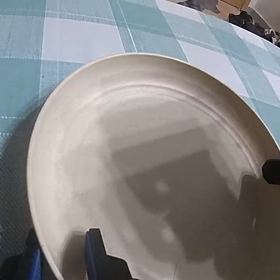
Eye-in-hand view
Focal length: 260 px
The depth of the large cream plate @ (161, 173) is 7.4 inches.
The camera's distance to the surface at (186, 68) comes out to 8.8 inches.
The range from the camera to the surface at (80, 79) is 6.7 inches.
